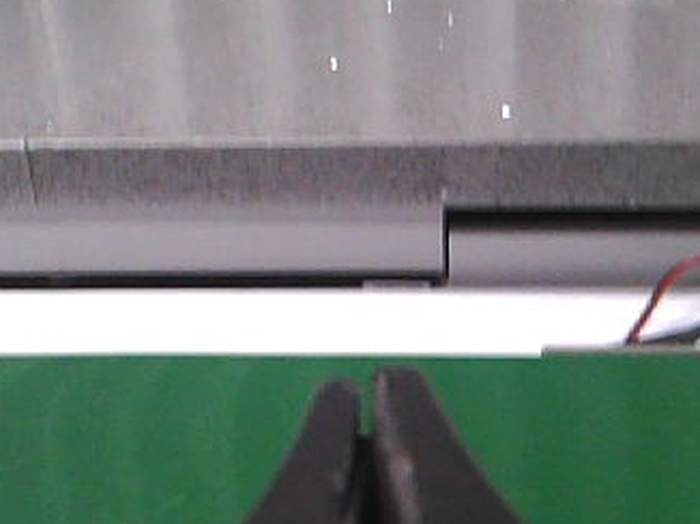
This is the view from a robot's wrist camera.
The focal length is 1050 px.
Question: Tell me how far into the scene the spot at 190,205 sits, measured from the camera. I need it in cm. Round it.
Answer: 58 cm.

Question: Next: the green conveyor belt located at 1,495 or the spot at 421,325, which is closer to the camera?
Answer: The green conveyor belt located at 1,495.

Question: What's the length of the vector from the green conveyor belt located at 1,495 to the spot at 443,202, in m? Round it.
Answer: 0.29 m.

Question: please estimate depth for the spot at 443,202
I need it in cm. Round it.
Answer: 56 cm.

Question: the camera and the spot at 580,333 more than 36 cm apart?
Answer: Yes.

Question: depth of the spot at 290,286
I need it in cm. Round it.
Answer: 62 cm.

